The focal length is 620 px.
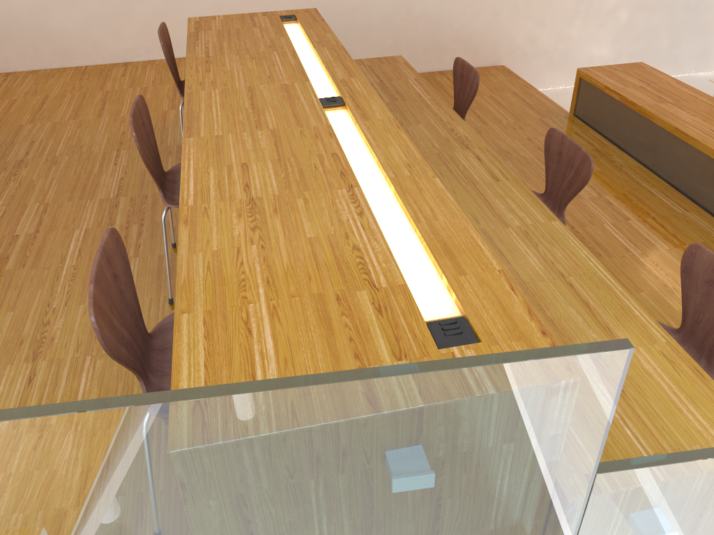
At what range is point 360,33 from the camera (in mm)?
5263

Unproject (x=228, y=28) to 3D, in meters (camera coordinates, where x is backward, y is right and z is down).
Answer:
(-3.37, -0.70, -1.30)

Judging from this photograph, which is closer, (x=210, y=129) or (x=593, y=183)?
(x=210, y=129)

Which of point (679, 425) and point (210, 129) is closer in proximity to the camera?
point (679, 425)

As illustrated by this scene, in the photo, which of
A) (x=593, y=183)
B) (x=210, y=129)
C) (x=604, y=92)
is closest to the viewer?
(x=210, y=129)

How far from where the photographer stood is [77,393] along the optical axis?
1989 mm

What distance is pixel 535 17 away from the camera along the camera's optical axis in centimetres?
550

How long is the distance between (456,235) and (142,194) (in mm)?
2042

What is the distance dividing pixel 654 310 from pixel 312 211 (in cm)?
181

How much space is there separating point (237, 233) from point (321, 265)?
0.27 m

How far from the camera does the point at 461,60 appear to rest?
11.7ft

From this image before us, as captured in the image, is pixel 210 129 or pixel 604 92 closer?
pixel 210 129

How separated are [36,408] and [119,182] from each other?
2526mm

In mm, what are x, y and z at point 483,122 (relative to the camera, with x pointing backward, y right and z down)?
(-4576, 937, -1076)

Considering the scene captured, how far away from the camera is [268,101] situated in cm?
242

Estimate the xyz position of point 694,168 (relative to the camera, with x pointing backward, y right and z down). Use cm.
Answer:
(-349, 191, -56)

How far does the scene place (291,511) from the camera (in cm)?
110

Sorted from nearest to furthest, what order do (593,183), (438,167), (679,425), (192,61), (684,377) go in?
(679,425), (684,377), (438,167), (192,61), (593,183)

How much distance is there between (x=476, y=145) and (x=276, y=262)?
1.57 metres

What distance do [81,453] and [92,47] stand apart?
4734mm

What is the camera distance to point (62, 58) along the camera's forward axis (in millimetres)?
4883

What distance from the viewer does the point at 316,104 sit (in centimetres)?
238

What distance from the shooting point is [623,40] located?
19.1 ft
